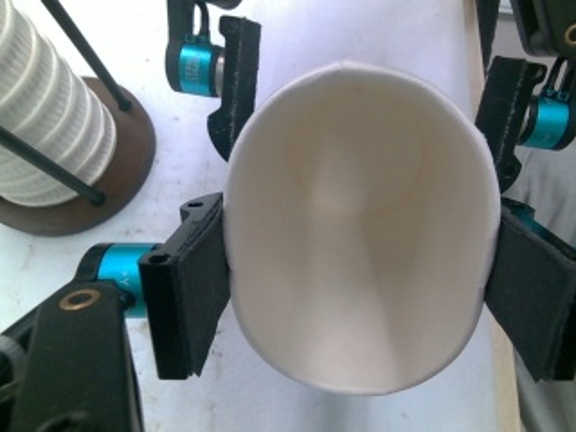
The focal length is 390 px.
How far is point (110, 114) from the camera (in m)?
0.241
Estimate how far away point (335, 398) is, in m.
0.194
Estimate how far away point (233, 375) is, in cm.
19.9
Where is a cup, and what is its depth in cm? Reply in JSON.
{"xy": [362, 193], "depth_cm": 12.3}
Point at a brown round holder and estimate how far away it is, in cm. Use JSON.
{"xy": [60, 220], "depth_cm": 22.0}
